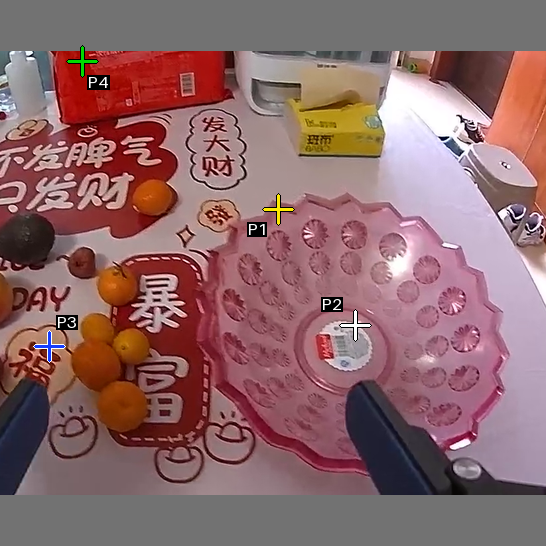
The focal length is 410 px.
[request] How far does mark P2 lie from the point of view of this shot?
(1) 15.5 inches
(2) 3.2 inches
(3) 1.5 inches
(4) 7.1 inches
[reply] (1) 15.5 inches
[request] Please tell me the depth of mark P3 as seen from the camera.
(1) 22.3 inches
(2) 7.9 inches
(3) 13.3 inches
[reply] (3) 13.3 inches
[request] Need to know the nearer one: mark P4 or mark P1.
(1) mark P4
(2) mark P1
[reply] (2) mark P1
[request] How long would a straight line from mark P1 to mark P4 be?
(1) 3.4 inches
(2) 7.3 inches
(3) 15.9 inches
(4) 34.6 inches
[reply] (3) 15.9 inches
